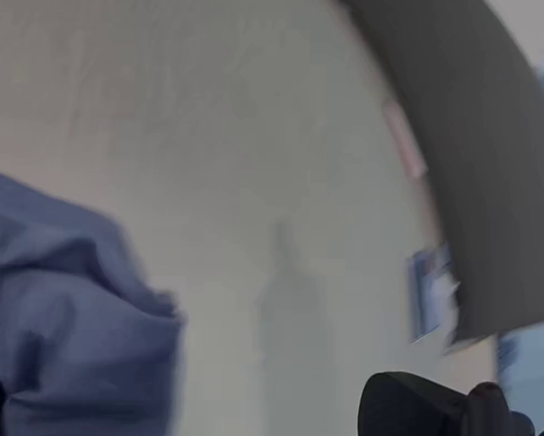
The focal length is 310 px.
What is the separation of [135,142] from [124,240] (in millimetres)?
63

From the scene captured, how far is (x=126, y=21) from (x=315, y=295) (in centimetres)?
28.2

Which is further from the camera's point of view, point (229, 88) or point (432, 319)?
point (432, 319)

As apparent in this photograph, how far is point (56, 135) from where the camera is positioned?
13.1 centimetres

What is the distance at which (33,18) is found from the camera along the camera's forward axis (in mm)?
131

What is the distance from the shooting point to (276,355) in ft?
0.730

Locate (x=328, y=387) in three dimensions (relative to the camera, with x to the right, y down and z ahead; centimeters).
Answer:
(6.2, 15.7, 26.9)

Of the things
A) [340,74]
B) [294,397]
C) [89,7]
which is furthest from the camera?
[340,74]

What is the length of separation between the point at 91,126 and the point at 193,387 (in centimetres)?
16.2

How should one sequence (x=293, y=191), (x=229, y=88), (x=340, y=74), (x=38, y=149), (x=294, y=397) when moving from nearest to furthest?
1. (x=38, y=149)
2. (x=294, y=397)
3. (x=229, y=88)
4. (x=293, y=191)
5. (x=340, y=74)

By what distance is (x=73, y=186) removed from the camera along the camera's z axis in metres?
0.133

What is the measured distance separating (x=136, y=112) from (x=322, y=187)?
227 mm

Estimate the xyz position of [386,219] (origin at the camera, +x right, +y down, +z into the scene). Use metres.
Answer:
(0.200, 0.003, 0.527)

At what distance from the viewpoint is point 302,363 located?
0.805ft

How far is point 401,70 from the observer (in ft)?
3.243

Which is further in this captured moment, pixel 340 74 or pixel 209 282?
pixel 340 74

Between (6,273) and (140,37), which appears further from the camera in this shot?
(140,37)

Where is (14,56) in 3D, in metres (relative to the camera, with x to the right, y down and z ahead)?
(-0.137, -0.095, 0.117)

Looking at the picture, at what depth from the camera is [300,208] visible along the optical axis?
0.299m

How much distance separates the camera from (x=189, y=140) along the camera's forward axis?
208 mm

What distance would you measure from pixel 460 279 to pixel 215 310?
0.885 metres

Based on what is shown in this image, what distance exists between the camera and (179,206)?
0.185 m

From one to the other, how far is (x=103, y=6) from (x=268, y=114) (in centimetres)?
18.2
